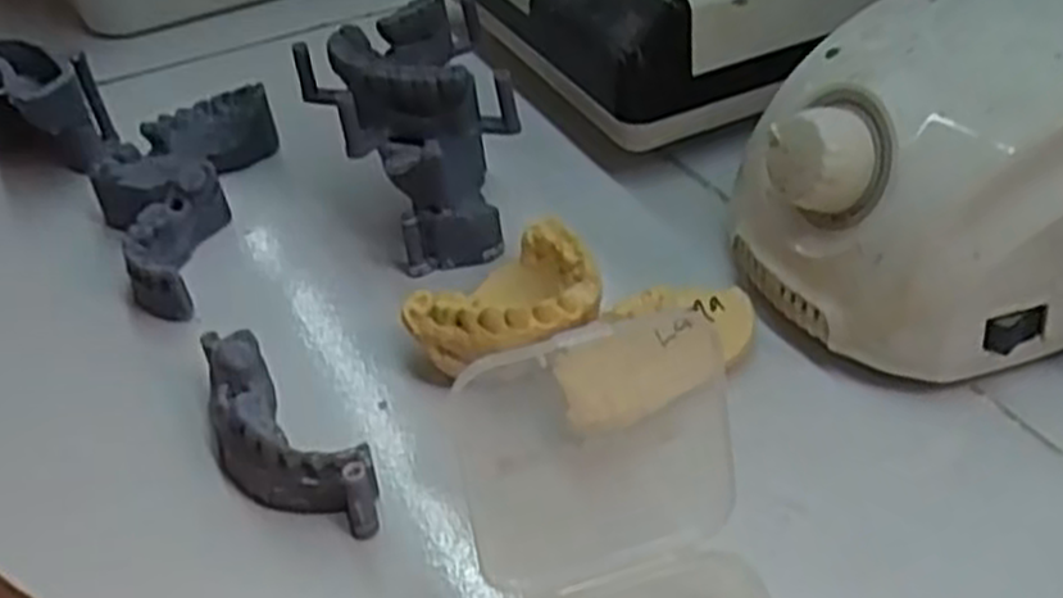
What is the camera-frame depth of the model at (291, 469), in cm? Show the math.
Opposite edges: (201, 347), (379, 519)
True size parallel to the image plane ≈ 6.2 cm
Size in the image = sqrt((379 - 201)^2 + (519 - 347)^2) = 248 px
Focal length ≈ 1010 px
Distance = focal length * true size / size in the image = 1010 * 6.2 / 248 = 25.2 cm
